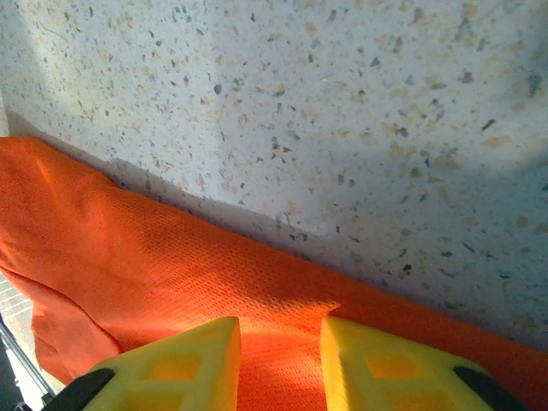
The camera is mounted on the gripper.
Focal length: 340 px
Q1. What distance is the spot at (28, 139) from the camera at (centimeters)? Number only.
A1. 20.6

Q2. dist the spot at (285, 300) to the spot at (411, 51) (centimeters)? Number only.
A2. 7.2

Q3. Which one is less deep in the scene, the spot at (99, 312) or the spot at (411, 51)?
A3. spot at (411, 51)

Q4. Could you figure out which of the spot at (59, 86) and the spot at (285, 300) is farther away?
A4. spot at (59, 86)

